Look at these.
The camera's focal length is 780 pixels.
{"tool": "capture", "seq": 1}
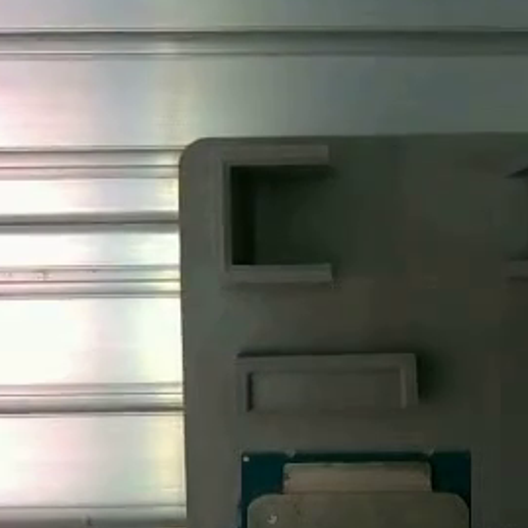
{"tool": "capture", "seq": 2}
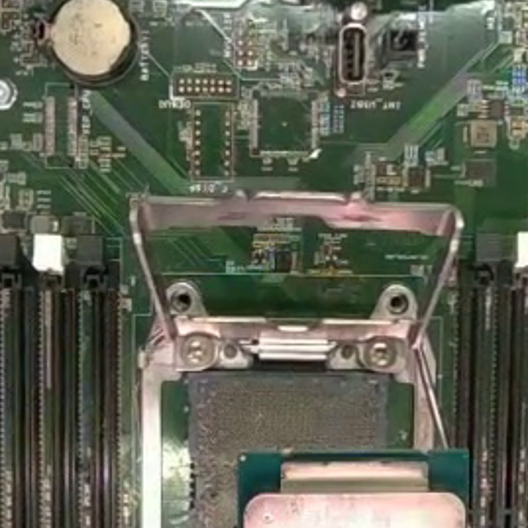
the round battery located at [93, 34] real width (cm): 2.0
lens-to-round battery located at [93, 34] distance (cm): 19.4
